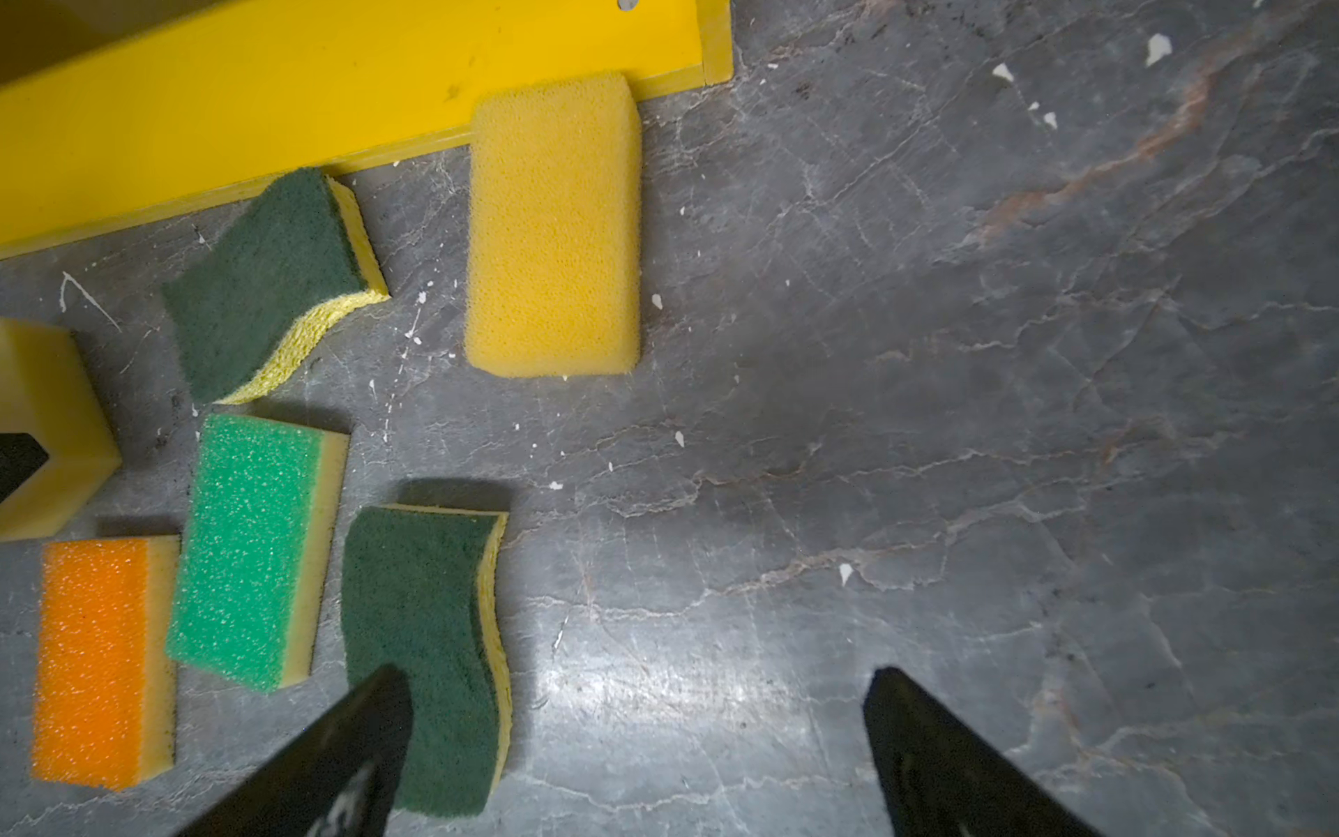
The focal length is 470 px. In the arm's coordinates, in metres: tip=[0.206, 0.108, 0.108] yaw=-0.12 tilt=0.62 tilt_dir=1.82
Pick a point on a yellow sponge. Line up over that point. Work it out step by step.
Yellow sponge: pixel (555, 146)
Where the gripper would land: (698, 575)
Error right in the image ≈ -0.052 m
Error up in the image ≈ 0.165 m
Image right, in the arm's axes = (cos(yaw), sin(yaw)) = (cos(-0.12), sin(-0.12)) = (0.993, -0.120)
Image up, in the arm's axes = (-sin(yaw), cos(yaw)) = (0.120, 0.993)
Move = error right × image right + error up × image up = -0.052 × (0.993, -0.120) + 0.165 × (0.120, 0.993) = (-0.032, 0.170) m
Goal = tip + move = (0.206, 0.108) + (-0.032, 0.170) = (0.174, 0.278) m
Distance to move = √((-0.032)² + 0.170²) = 0.173 m
Lined up already (within 0.02 m)? 0.173 ≥ 0.02, so no
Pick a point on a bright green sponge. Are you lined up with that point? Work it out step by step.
Bright green sponge: pixel (272, 466)
Where the gripper would land: (698, 575)
Error right in the image ≈ -0.199 m
Error up in the image ≈ 0.044 m
Image right, in the arm's axes = (cos(yaw), sin(yaw)) = (cos(-0.12), sin(-0.12)) = (0.993, -0.120)
Image up, in the arm's axes = (-sin(yaw), cos(yaw)) = (0.120, 0.993)
Move = error right × image right + error up × image up = -0.199 × (0.993, -0.120) + 0.044 × (0.120, 0.993) = (-0.192, 0.068) m
Goal = tip + move = (0.206, 0.108) + (-0.192, 0.068) = (0.014, 0.176) m
Distance to move = √((-0.192)² + 0.068²) = 0.204 m
Lined up (within 0.02 m)? 0.204 ≥ 0.02, so no
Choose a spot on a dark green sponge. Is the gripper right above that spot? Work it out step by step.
Dark green sponge: pixel (420, 556)
Where the gripper would land: (698, 575)
Error right in the image ≈ -0.112 m
Error up in the image ≈ 0.008 m
Image right, in the arm's axes = (cos(yaw), sin(yaw)) = (cos(-0.12), sin(-0.12)) = (0.993, -0.120)
Image up, in the arm's axes = (-sin(yaw), cos(yaw)) = (0.120, 0.993)
Move = error right × image right + error up × image up = -0.112 × (0.993, -0.120) + 0.008 × (0.120, 0.993) = (-0.110, 0.021) m
Goal = tip + move = (0.206, 0.108) + (-0.110, 0.021) = (0.096, 0.129) m
Distance to move = √((-0.110)² + 0.021²) = 0.112 m
Lined up (within 0.02 m)? 0.112 ≥ 0.02, so no
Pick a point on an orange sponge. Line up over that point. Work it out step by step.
Orange sponge: pixel (104, 710)
Where the gripper would land: (698, 575)
Error right in the image ≈ -0.302 m
Error up in the image ≈ -0.073 m
Image right, in the arm's axes = (cos(yaw), sin(yaw)) = (cos(-0.12), sin(-0.12)) = (0.993, -0.120)
Image up, in the arm's axes = (-sin(yaw), cos(yaw)) = (0.120, 0.993)
Move = error right × image right + error up × image up = -0.302 × (0.993, -0.120) + (-0.073) × (0.120, 0.993) = (-0.309, -0.036) m
Goal = tip + move = (0.206, 0.108) + (-0.309, -0.036) = (-0.103, 0.072) m
Distance to move = √((-0.309)² + (-0.036)²) = 0.311 m
Lined up already (within 0.02 m)? 0.311 ≥ 0.02, so no
